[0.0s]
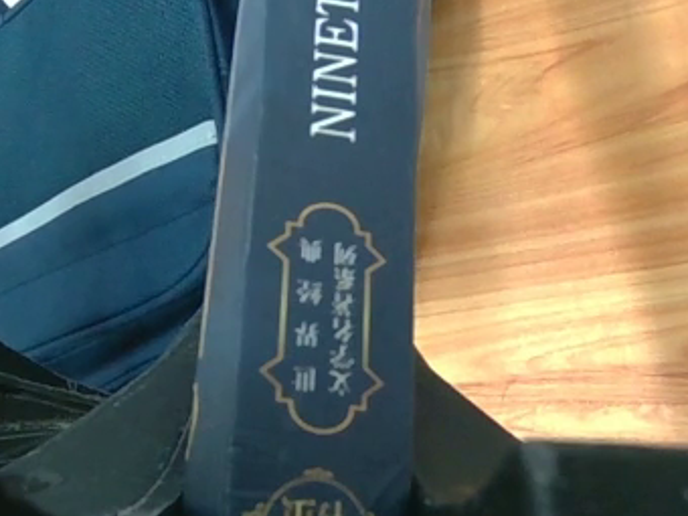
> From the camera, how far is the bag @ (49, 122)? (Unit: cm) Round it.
39 cm
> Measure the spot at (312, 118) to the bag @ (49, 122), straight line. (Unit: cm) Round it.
34 cm
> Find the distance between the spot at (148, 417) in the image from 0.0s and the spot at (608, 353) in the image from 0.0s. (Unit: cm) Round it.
25 cm
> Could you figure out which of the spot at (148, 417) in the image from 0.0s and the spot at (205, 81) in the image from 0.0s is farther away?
The spot at (205, 81) in the image from 0.0s
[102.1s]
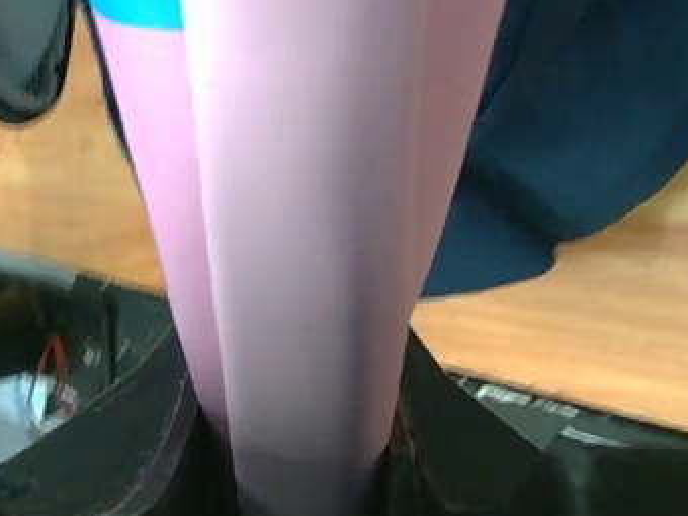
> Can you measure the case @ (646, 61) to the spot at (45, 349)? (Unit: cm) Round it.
47 cm
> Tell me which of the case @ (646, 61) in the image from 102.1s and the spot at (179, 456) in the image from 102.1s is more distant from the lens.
The case @ (646, 61) in the image from 102.1s
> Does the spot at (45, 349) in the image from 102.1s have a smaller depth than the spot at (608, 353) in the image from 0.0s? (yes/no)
No
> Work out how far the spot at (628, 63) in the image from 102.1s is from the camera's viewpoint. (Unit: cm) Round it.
24 cm
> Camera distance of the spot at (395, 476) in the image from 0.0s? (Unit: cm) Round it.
8 cm
